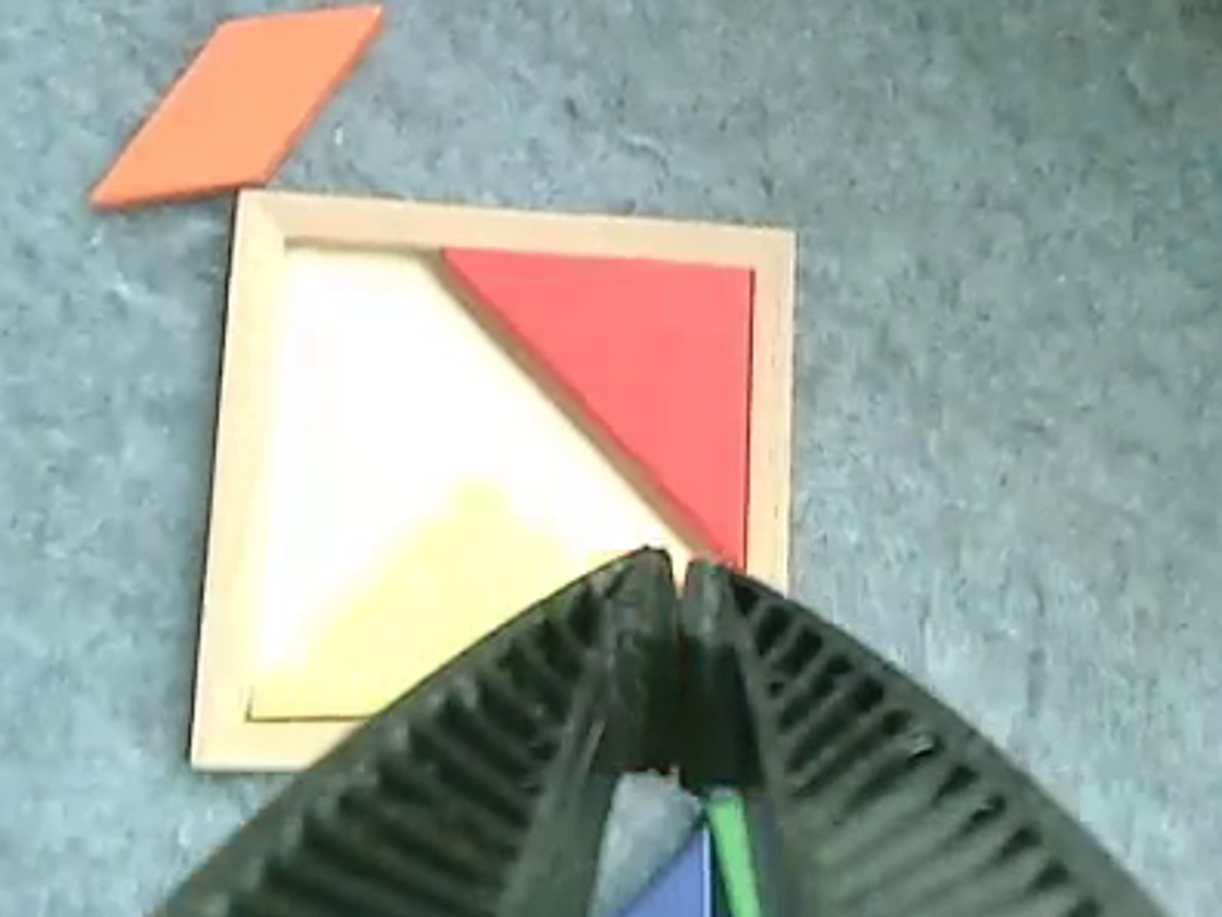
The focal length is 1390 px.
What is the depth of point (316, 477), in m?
0.295
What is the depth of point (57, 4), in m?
0.304
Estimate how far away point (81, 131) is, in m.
0.300
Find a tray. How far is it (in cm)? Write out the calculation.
Location: (220, 483)
Endpoints: (214, 479), (789, 520)
Apparent size = sqrt((789 - 214)^2 + (520 - 479)^2) = 576 px
Actual size: about 12.2 cm
Depth = focal length * actual size / apparent size = 1390 * 12.2 / 576 = 29.4 cm
